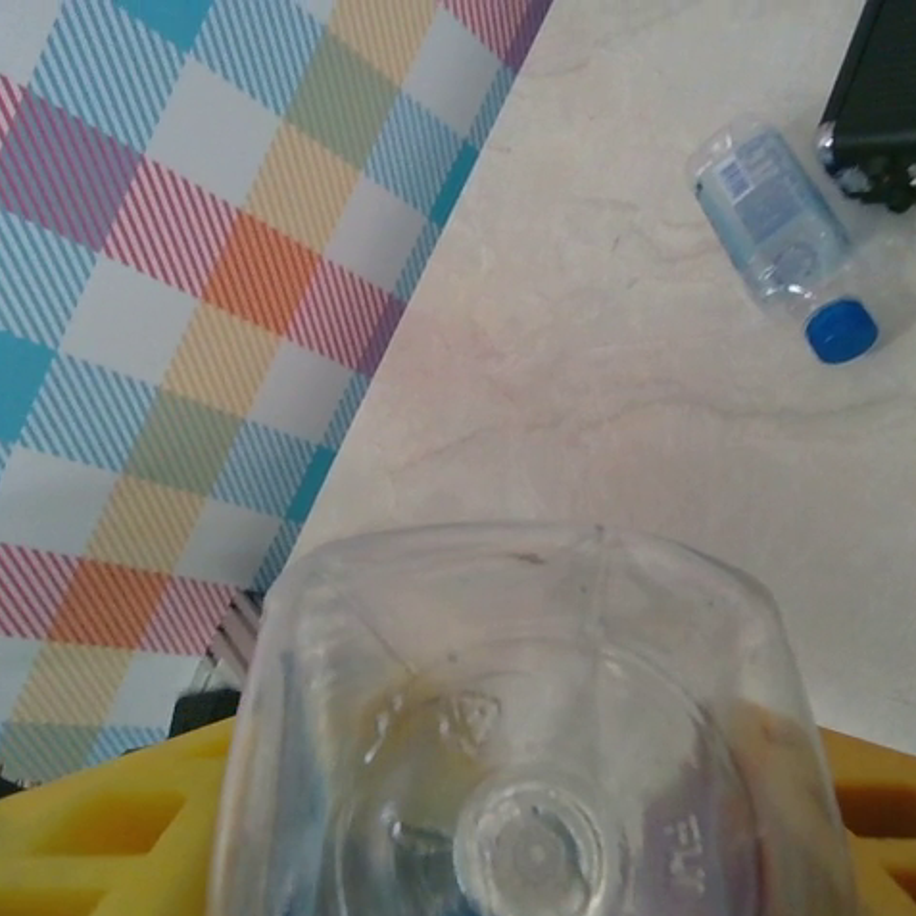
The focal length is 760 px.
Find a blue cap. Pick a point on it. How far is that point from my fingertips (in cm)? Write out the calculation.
Where the fingertips would meet: pixel (500, 748), depth ≈ 9.3 cm
Blue cap: pixel (840, 331), depth ≈ 37.9 cm
Ahead = object depth - fingertip depth = 37.9 - 9.3 = 28.6 cm
Right of the fingertips ≈ 17.6 cm
Down from the fingertips ≈ -10.2 cm
Straight-line distance = sqrt(ahead^2 + right^2 + down^2) = sqrt(28.6^2 + 17.6^2 + (-10.2)^2) = 35.1 cm
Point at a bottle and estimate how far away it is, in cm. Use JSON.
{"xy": [786, 241], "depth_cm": 39.7}
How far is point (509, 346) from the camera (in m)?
0.609
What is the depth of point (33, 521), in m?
0.647
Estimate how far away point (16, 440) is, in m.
0.618
